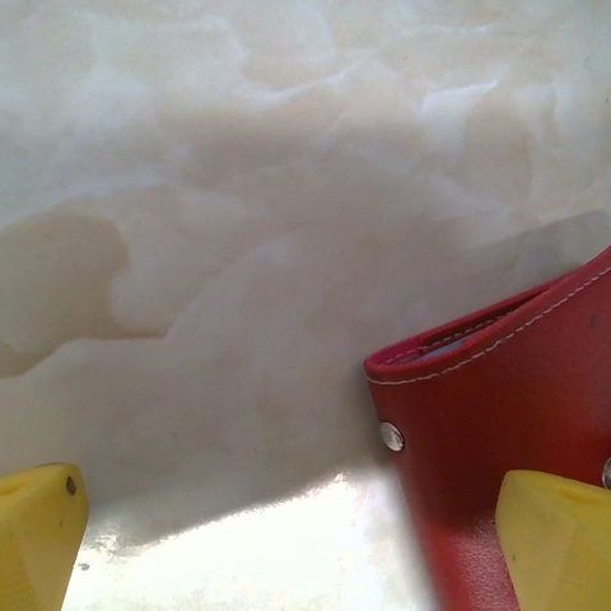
Input: Please tell me the depth of the wallet at pixel (x=546, y=381) as seen from the camera.
[a] 15.5 cm
[b] 10.2 cm
Output: [b] 10.2 cm
Input: Q: lateral offset of the wallet at pixel (x=546, y=381) from the end effector's fingertips.
[a] right 5.2 cm
[b] left 5.2 cm
Output: [a] right 5.2 cm
